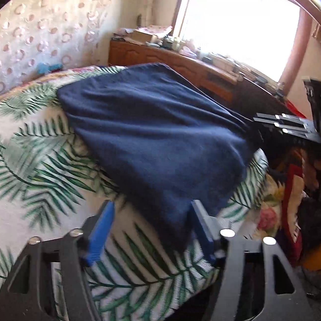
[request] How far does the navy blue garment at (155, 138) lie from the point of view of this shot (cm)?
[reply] I'd estimate 16 centimeters.
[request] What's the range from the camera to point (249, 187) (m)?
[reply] Roughly 0.18 meters.
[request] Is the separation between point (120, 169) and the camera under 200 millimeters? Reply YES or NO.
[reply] YES
